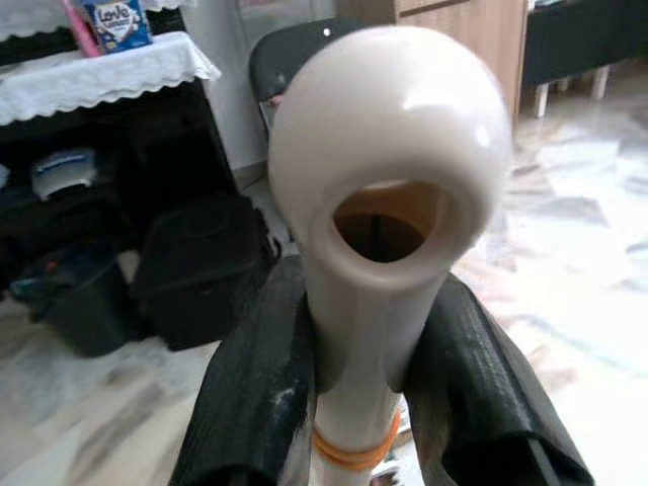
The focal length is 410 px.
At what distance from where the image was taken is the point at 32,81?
3.522ft

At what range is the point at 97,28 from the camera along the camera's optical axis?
3.700 feet

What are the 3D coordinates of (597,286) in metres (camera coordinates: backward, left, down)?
(-1.124, -0.737, 0.117)

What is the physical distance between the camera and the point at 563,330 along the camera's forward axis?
3.382 ft

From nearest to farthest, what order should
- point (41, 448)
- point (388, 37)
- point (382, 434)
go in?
point (388, 37) < point (382, 434) < point (41, 448)

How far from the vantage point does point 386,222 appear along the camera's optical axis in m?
0.06

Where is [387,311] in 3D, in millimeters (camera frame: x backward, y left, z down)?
(-63, -9, 10)

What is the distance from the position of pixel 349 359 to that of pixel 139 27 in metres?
1.37

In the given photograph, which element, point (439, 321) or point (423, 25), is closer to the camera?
point (439, 321)

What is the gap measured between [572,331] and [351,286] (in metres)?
1.16

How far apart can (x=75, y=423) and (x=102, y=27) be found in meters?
1.05

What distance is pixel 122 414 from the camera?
1.03 metres

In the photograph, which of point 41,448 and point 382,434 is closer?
point 382,434

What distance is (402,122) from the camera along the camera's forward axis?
0.05 metres

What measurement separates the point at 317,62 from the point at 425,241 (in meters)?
0.03

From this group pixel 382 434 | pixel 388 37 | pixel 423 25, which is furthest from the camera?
pixel 423 25

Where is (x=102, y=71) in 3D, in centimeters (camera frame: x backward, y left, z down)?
(-111.6, 61.1, -46.6)

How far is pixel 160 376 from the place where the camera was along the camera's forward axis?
1112 millimetres

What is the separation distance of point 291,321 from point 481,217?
3.5cm

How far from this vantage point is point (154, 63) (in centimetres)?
114.9

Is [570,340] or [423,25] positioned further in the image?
[423,25]

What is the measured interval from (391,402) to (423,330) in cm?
2.3

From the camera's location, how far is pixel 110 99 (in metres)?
1.15
